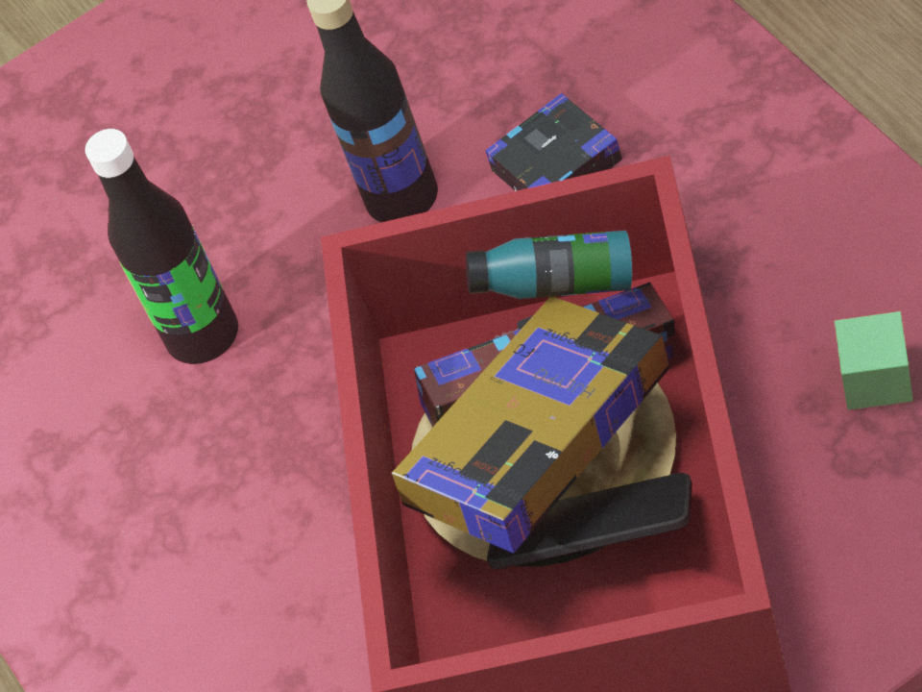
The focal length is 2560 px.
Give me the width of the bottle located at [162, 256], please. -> 0.06 m
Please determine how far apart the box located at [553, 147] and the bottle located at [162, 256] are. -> 0.33 m
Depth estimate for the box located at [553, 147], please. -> 1.99 m
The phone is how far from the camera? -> 1.76 m
